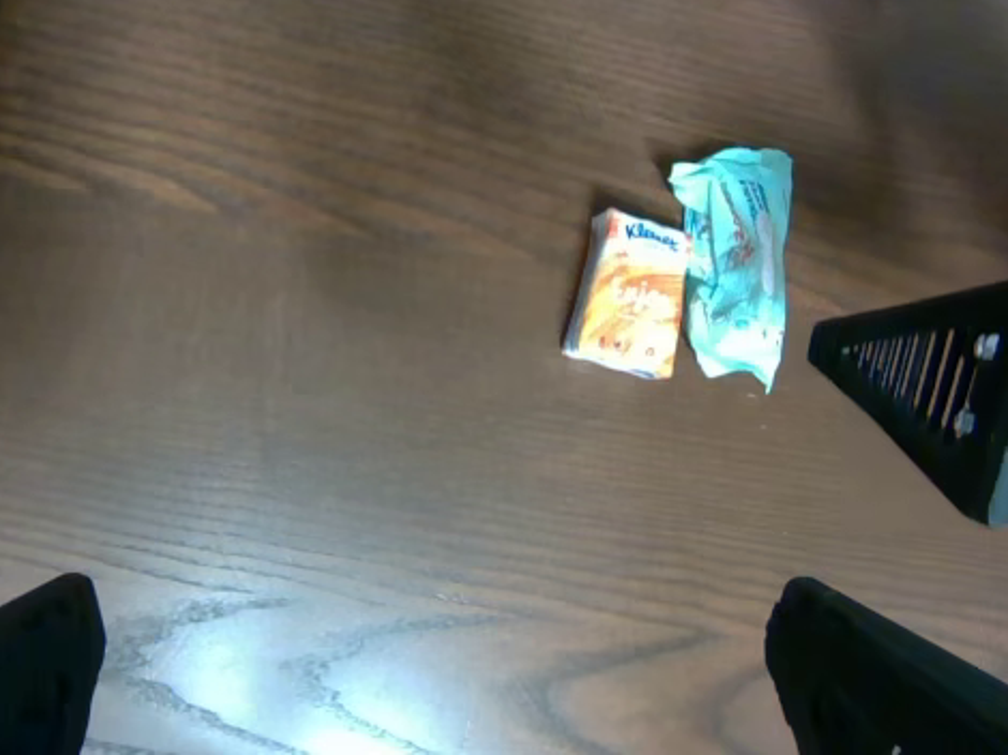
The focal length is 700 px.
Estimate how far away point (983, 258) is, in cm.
40.0
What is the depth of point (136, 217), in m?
0.336
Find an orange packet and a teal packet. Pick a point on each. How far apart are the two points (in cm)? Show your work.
Orange packet: pixel (627, 316), depth ≈ 33.3 cm
Teal packet: pixel (732, 187), depth ≈ 33.7 cm
Difference across the image ≈ 8.2 cm
Depth difference = 33.7 − 33.3 = 0.4 cm
Total distance = √(difference across the image² + depth difference²) = √(8.2² + 0.4²) = 8.2 cm
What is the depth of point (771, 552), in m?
0.372
